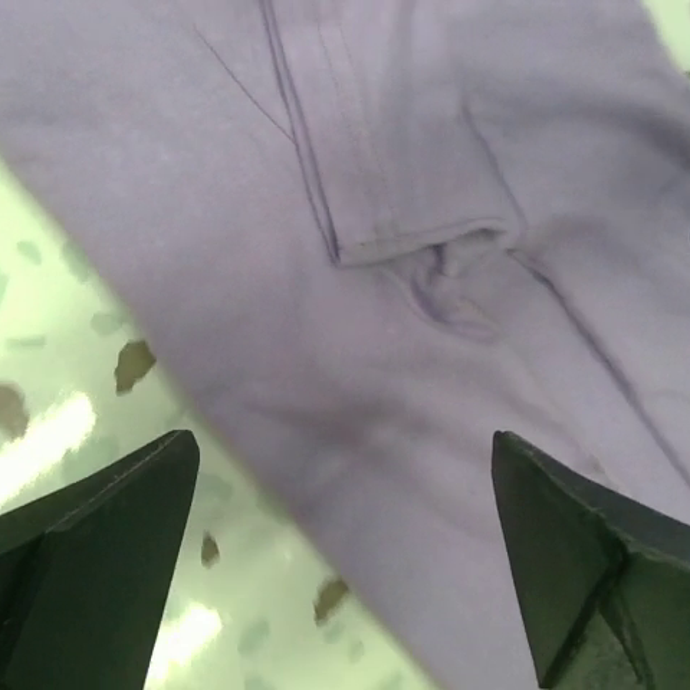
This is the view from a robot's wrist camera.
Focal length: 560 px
Q: Side offset from my fingertips to the lavender cloth located at [263, 168]?
1: 28 millimeters to the left 2: 28 millimeters to the right
A: 1
Q: What is the projected distance from the fingertips to the lavender cloth located at [263, 168] along the approach direction?
1: 92 millimeters 2: 178 millimeters
A: 1
